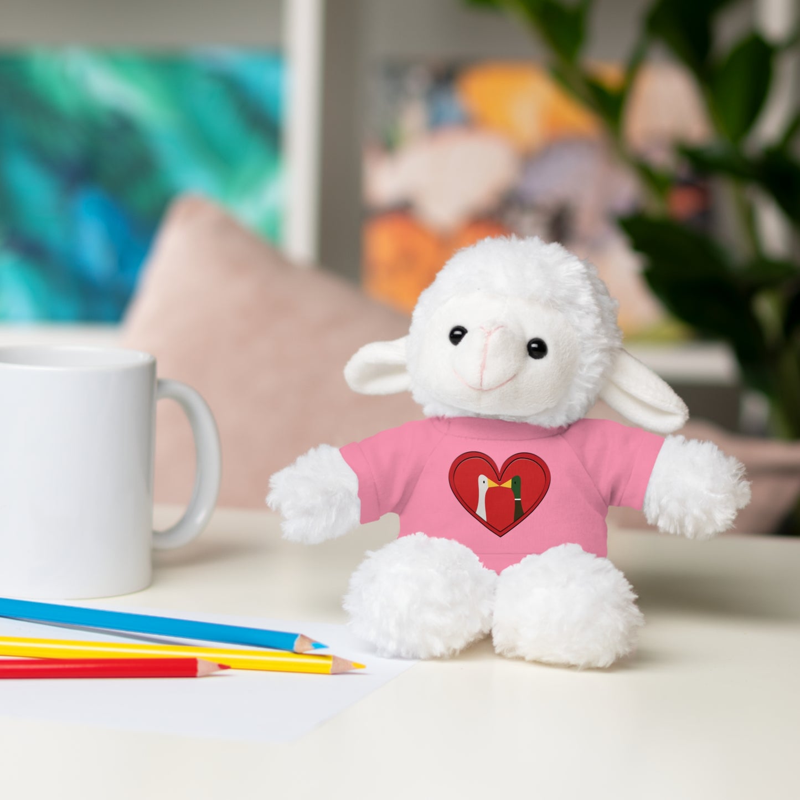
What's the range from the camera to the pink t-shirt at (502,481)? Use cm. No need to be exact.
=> The pink t-shirt at (502,481) sits about 64 cm away.
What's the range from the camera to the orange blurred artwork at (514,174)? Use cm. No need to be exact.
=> The orange blurred artwork at (514,174) sits about 189 cm away.
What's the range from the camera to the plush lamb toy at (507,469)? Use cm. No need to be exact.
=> The plush lamb toy at (507,469) sits about 64 cm away.
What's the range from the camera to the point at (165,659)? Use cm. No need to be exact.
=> The point at (165,659) sits about 59 cm away.
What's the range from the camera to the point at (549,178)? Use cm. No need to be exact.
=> The point at (549,178) sits about 189 cm away.
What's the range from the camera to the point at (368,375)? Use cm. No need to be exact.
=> The point at (368,375) sits about 70 cm away.
